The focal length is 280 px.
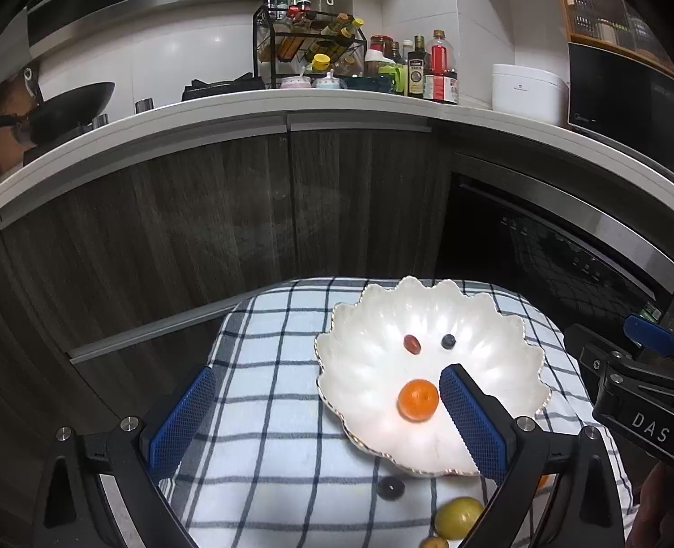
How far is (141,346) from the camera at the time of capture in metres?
0.463

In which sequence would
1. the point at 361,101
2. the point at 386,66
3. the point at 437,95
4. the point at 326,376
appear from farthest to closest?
the point at 386,66
the point at 437,95
the point at 361,101
the point at 326,376

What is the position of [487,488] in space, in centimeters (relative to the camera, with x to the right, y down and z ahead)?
(16.5, 22.4, 19.3)

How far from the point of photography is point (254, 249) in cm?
51.0

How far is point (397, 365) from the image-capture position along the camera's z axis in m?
0.342

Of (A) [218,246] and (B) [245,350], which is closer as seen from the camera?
(B) [245,350]

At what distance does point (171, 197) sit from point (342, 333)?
347 mm

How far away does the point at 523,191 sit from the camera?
0.453 m

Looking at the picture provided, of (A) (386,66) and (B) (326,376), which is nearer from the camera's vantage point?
(B) (326,376)

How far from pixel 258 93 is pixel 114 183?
269 millimetres

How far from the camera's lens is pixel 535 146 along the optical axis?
0.393 m

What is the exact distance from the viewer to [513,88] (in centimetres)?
52.7

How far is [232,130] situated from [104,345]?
19.75 inches

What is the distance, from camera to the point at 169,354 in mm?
507

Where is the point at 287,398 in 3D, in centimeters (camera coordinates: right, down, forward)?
(-5.8, 14.7, 30.1)

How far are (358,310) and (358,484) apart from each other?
219 millimetres

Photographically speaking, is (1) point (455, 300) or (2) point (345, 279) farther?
(2) point (345, 279)

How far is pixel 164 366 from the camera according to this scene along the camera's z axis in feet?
1.681

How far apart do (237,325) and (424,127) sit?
580mm

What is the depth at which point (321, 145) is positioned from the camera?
0.472 metres

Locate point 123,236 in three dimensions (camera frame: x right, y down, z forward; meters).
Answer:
(-0.360, -0.070, 0.360)

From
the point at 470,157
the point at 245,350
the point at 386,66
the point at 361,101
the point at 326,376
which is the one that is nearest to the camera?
the point at 326,376

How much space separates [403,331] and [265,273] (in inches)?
12.04
